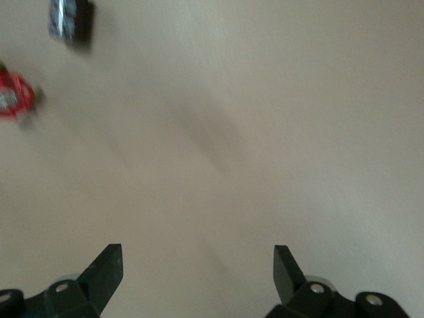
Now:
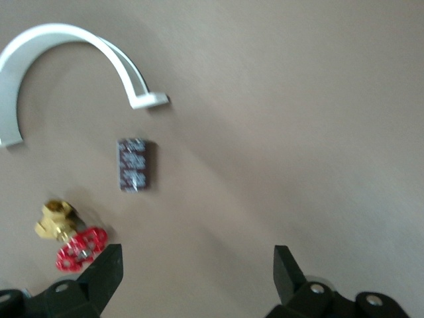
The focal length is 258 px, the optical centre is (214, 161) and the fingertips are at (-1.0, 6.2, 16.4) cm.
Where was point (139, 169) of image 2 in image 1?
[68, 13]
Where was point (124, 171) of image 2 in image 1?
[52, 7]
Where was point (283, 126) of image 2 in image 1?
out of view
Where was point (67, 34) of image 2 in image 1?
out of view
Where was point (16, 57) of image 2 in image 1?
out of view
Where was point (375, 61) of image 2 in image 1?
out of view
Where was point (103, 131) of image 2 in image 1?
out of view
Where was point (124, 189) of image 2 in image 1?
[51, 29]
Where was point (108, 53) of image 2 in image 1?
out of view
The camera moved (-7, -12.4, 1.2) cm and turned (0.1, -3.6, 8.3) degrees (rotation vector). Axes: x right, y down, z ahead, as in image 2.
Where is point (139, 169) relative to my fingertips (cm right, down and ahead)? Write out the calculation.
Match in image 1: (68, 13)
Lens distortion: small
Corrected for the turn = (68, 13) rotated by (-0.1, 3.6, -8.3) degrees = (70, 39)
Shift in y = 39 - 169 = -130 px
Pixels from centre = 39 - 161 = -122 px
Depth = (focal length * move down - pixels from centre * move ahead) / shift = (258 * (-12.4) - (-122) * 1.2) / (-130) = (-3199.2 - (-146.4)) / (-130) = -3052.8 / (-130) = 23.5 cm
Right of the camera = (x - centre x) * depth / focal length = (139 - 214) * 23.5 / 258 = -6.8 cm
Down from the camera = (y - centre y) * depth / focal length = (169 - 161) * 23.5 / 258 = 0.7 cm
Offset = (right, down, depth) - fingertips = (-6.8, 0.7, 23.5) - (-1.0, 6.2, 16.4) = (-5.8, -5.5, 7.1) cm
If I closed now, would that point be between the fingertips? no
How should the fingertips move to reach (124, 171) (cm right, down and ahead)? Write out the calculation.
Match in image 1: (52, 7)
Lens distortion: small
Corrected for the turn = (52, 7) rotated by (-0.1, 3.6, -8.3) degrees = (55, 36)
Shift in y = 36 - 171 = -135 px
Pixels from centre = 36 - 161 = -125 px
Depth = (focal length * move down - pixels from centre * move ahead) / shift = (258 * (-12.4) - (-125) * 1.2) / (-135) = (-3199.2 - (-150)) / (-135) = -3049.2 / (-135) = 22.6 cm
Right of the camera = (x - centre x) * depth / focal length = (124 - 214) * 22.6 / 258 = -7.9 cm
Down from the camera = (y - centre y) * depth / focal length = (171 - 161) * 22.6 / 258 = 0.9 cm
Offset = (right, down, depth) - fingertips = (-7.9, 0.9, 22.6) - (-1.0, 6.2, 16.4) = (-6.9, -5.3, 6.2) cm
If I closed now, would that point be between the fingertips? no
